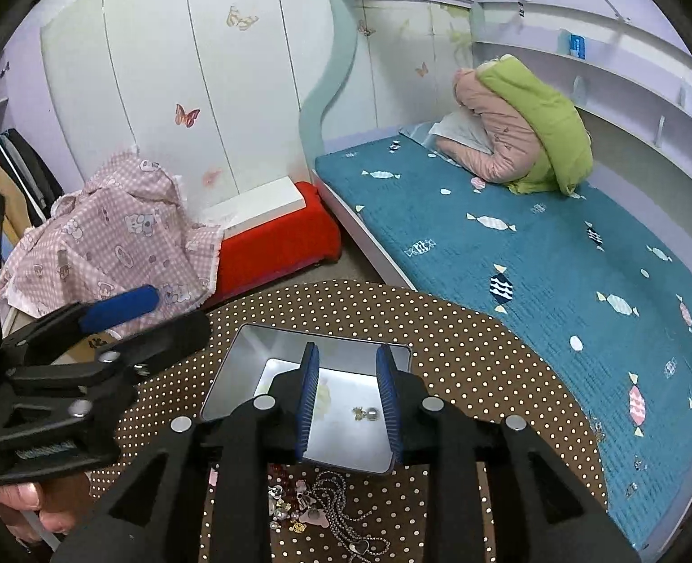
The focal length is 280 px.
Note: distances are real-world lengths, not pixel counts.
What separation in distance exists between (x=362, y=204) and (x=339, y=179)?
9.37 inches

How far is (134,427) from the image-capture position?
22.2 centimetres

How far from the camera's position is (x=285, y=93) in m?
1.042

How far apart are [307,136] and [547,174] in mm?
1091

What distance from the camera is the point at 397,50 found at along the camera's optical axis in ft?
3.402

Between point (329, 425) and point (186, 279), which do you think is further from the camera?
point (186, 279)

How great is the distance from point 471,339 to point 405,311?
0.078 meters

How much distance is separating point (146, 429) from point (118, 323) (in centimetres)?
18.9

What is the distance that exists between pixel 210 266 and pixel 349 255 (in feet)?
2.219

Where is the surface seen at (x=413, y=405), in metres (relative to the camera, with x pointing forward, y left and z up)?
(0.083, -0.022, -0.040)

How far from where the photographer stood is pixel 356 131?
129.3cm

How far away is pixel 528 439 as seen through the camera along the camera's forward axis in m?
0.058

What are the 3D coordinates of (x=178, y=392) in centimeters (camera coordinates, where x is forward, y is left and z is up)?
(25.6, 19.1, -12.6)

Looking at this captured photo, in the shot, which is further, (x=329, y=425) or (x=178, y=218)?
(x=178, y=218)

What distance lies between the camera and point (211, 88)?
890 mm

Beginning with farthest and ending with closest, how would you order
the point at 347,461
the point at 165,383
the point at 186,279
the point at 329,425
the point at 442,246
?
1. the point at 186,279
2. the point at 442,246
3. the point at 165,383
4. the point at 329,425
5. the point at 347,461

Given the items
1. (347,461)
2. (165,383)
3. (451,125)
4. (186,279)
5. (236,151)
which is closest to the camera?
(347,461)

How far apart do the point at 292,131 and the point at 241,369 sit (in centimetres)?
126.3

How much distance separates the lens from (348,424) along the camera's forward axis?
8.46 inches

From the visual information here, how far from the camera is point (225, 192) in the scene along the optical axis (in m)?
1.246

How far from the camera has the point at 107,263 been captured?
1.888ft

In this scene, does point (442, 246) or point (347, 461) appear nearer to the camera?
point (347, 461)

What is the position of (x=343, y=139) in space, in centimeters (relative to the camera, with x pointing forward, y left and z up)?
(129.6, 1.4, 72.9)
